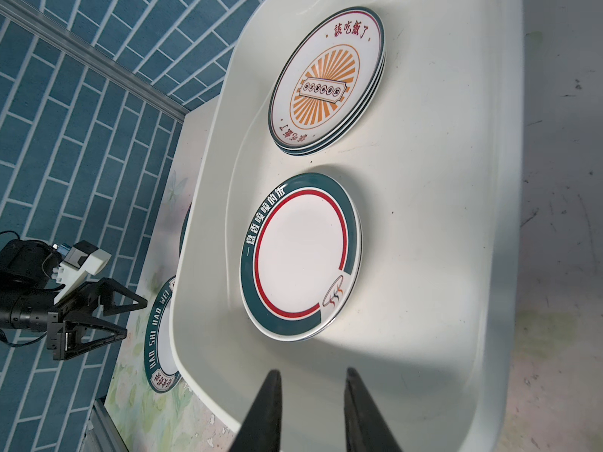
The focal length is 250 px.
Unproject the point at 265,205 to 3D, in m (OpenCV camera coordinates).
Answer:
(-0.048, -0.024, 0.348)

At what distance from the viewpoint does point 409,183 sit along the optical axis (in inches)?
9.61

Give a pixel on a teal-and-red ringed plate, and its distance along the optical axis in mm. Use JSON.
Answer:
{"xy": [301, 257], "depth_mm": 293}

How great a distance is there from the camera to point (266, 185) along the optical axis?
382mm

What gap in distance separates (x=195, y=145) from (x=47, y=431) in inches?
26.74

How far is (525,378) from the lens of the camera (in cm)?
15.9

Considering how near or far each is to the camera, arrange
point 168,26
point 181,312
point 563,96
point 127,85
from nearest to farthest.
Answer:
point 563,96 < point 181,312 < point 168,26 < point 127,85

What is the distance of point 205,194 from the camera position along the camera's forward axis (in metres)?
0.345

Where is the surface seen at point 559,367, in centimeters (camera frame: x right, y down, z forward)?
(16.2, 8.3, 15.2)

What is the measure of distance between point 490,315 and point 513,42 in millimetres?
144

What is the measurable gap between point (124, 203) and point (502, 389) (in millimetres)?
791

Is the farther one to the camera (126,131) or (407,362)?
(126,131)

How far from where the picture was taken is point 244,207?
1.233 ft

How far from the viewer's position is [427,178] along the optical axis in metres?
0.234

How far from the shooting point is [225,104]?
0.372 m

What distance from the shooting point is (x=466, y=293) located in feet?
0.617

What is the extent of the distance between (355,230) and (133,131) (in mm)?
702

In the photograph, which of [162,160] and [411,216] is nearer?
[411,216]
